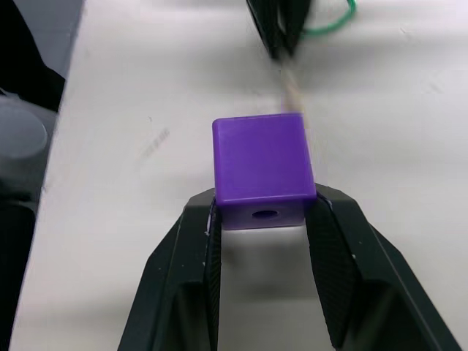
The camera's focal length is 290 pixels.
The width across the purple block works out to 2.7 cm.
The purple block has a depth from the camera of 8.1 cm.
